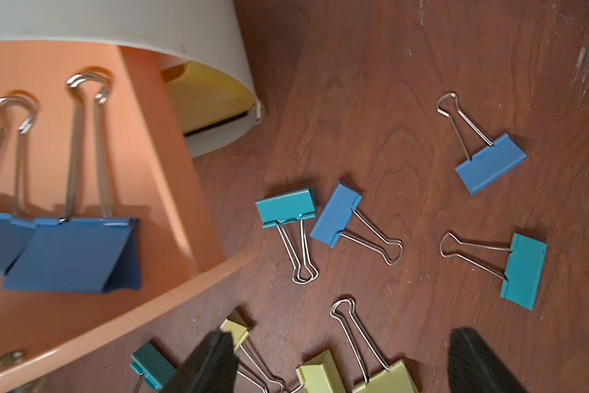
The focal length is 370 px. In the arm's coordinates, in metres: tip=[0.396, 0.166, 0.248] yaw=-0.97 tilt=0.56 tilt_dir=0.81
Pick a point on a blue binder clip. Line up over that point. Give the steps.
Blue binder clip: at (81, 254)
Going straight down, the gripper lands at: (381, 229)
Gap right in the picture ≈ -0.125 m
Gap up in the picture ≈ 0.010 m (measured in the arm's xy plane; from this camera angle, the point appears below the landing spot)
Picture right, in the arm's axes = (cos(yaw), sin(yaw)) = (cos(-0.97), sin(-0.97)) = (0.565, -0.825)
Picture up, in the arm's axes = (-sin(yaw), cos(yaw)) = (0.825, 0.565)
Move = gap right × picture right + gap up × picture up = -0.125 × (0.565, -0.825) + 0.010 × (0.825, 0.565) = (-0.062, 0.109) m
Goal = tip + move = (0.396, 0.166) + (-0.062, 0.109) = (0.334, 0.275) m
Length of the move = √((-0.062)² + 0.109²) = 0.125 m
Lined up before the move (within 0.02 m)? 0.125 ≥ 0.02, so no
